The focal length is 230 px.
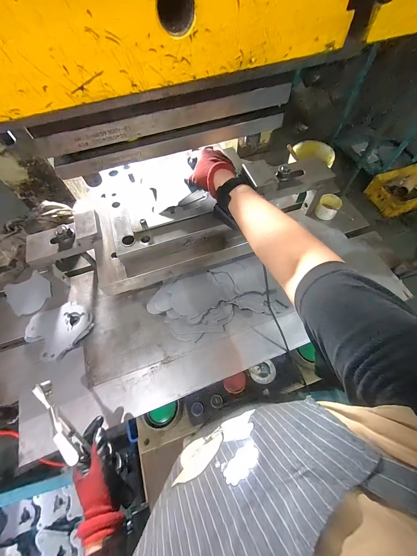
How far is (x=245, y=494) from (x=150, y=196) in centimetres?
53.1

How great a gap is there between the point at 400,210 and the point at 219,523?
223.1cm

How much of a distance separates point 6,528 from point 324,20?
181.2cm

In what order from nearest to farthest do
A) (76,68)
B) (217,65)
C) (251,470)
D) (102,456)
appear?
(76,68)
(217,65)
(251,470)
(102,456)

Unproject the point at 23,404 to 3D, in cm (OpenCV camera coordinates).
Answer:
(-42.5, 29.1, 52.8)

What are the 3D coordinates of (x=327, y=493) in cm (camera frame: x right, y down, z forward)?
(8.9, 16.1, 17.2)

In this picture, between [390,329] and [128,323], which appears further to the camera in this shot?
[128,323]

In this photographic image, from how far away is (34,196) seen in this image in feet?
2.49

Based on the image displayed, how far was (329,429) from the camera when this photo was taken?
0.21 m

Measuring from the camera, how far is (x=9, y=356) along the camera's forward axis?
1.869 feet

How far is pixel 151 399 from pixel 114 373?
0.11m

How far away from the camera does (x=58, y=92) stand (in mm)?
157

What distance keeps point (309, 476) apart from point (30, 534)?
1.45 m

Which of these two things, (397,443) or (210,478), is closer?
(397,443)

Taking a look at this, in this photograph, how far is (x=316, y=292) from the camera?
26.7 centimetres

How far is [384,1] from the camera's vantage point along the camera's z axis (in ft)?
0.59

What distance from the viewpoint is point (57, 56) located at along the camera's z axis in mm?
143

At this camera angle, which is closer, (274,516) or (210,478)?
(274,516)

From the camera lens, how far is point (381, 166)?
1852mm

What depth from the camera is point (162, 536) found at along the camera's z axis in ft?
0.76

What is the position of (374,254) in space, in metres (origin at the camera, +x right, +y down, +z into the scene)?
(0.476, -0.069, 0.658)

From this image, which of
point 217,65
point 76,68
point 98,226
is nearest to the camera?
point 76,68

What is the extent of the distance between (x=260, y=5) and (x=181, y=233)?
1.165 feet
